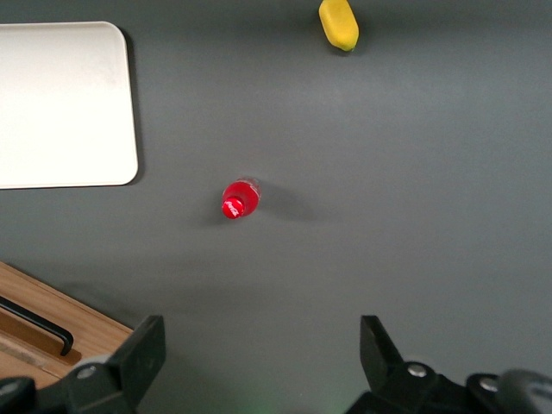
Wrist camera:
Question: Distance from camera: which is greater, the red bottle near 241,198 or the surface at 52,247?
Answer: That would be the surface at 52,247.

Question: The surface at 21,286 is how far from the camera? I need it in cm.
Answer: Its depth is about 58 cm.

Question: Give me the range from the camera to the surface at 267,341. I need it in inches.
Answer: About 25 in from the camera.

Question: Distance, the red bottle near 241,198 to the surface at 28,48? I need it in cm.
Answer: Close to 48 cm.

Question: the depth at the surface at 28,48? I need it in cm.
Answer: 56 cm or so.

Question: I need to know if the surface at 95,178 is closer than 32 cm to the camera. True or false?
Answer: False

